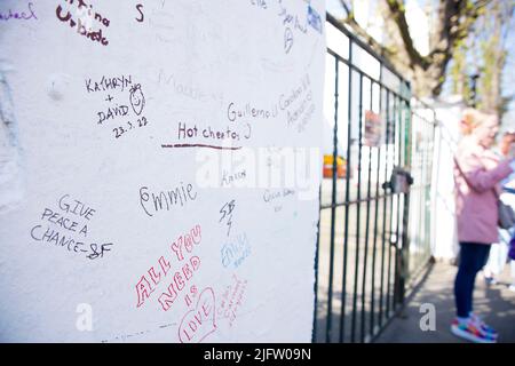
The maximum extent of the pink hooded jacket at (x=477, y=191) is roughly 0.74 m.
